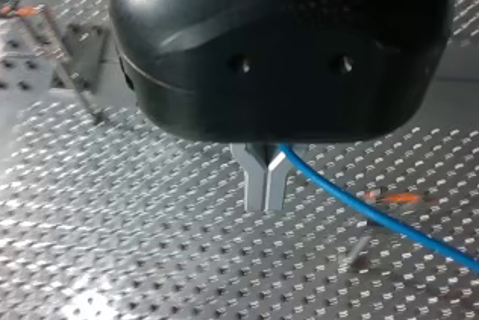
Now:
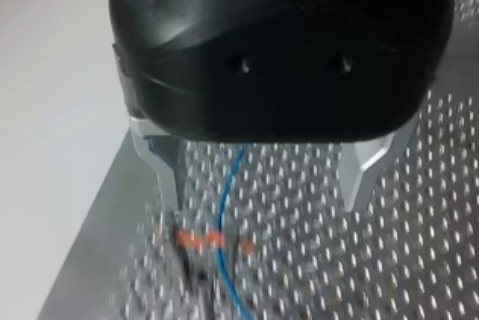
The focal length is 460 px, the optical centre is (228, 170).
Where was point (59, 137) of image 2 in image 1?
out of view
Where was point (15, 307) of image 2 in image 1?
out of view
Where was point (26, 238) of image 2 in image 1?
out of view
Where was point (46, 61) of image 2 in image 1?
out of view
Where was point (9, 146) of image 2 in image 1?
out of view
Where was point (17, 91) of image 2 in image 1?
out of view
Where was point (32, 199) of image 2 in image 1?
out of view
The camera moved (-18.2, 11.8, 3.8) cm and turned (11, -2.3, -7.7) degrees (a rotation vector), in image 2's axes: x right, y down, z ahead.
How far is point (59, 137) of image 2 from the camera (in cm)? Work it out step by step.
Same point in image 1: out of view, so can't triangulate
Depth by eye ≈ 46.0 cm
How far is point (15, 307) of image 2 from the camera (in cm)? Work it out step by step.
Same point in image 1: out of view, so can't triangulate
Depth by eye ≈ 36.2 cm
